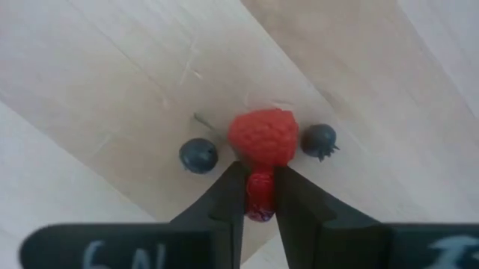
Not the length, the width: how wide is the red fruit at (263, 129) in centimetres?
2.7 centimeters.
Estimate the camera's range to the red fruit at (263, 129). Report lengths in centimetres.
9.2 centimeters.
